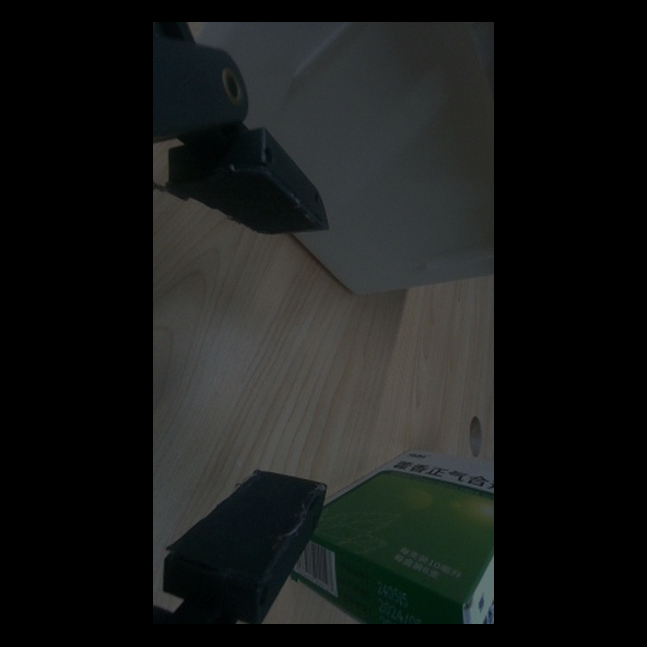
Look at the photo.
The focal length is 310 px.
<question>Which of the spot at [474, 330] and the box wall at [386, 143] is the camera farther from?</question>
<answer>The spot at [474, 330].</answer>
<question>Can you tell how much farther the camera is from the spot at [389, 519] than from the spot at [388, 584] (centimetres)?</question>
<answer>Approx. 3.6 cm.</answer>
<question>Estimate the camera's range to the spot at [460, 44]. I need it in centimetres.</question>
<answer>Approx. 8.5 cm.</answer>
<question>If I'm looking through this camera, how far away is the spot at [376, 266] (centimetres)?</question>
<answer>Approx. 18.4 cm.</answer>
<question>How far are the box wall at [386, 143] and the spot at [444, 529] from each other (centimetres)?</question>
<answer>Approx. 17.3 cm.</answer>
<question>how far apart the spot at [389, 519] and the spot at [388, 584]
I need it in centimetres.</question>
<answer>Approx. 3.7 cm.</answer>
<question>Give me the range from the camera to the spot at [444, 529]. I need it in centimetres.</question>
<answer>Approx. 14.6 cm.</answer>
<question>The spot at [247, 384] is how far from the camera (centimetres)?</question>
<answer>Approx. 15.6 cm.</answer>
